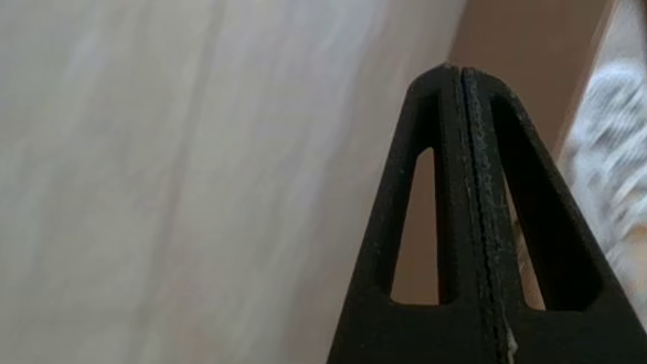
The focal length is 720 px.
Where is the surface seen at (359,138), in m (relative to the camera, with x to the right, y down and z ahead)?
(0.022, -0.027, 0.435)

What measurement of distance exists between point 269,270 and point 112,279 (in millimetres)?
90

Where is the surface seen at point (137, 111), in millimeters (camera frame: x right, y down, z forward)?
(-97, -38, 390)

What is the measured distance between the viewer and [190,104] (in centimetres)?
39.7

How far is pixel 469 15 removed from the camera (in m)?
0.414

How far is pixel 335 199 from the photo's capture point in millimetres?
445

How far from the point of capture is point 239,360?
46.7 centimetres

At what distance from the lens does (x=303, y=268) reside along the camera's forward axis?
0.457 m

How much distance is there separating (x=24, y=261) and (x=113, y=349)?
74mm

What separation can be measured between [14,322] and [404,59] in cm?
26.1

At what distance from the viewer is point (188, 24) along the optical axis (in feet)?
1.245

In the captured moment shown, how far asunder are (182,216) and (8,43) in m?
0.129

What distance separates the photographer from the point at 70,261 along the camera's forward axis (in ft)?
1.347

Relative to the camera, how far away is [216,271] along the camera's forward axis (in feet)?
1.444

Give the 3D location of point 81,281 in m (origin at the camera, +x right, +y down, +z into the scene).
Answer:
(-0.132, 0.054, 0.417)

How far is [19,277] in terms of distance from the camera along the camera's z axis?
0.405m

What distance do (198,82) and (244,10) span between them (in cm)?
4.6

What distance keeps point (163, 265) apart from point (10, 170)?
0.098 metres
